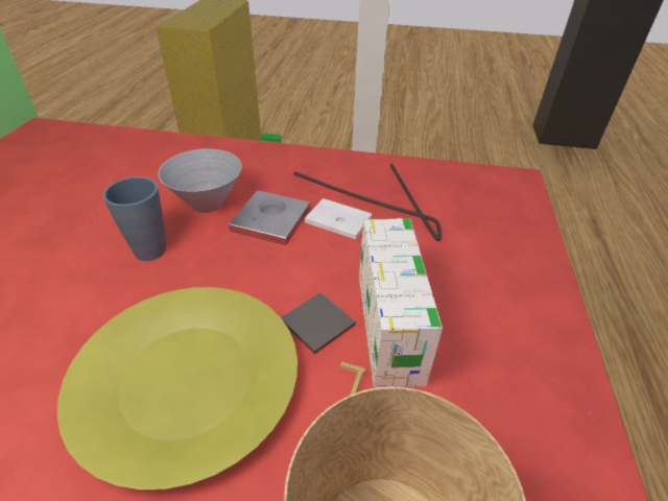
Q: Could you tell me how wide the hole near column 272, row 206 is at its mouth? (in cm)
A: About 3.9 centimeters.
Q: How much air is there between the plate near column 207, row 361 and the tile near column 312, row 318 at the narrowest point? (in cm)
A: About 1.4 centimeters.
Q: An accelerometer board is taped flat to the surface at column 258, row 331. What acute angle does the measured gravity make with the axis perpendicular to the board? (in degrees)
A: About 19°.
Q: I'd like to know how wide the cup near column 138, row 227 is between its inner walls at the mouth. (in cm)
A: About 5.4 centimeters.
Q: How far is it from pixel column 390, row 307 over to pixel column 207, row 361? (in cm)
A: About 19.6 centimeters.
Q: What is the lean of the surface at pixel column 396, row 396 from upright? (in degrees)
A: About 0°.
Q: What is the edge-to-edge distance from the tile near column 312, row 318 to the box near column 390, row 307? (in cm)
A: About 1.1 centimeters.
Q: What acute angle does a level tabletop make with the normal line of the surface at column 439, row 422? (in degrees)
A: About 2°.
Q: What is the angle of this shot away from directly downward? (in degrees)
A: About 49°.
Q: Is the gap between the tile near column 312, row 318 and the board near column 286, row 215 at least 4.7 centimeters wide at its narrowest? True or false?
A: True.
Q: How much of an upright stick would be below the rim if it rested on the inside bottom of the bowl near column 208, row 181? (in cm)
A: About 5.7 centimeters.
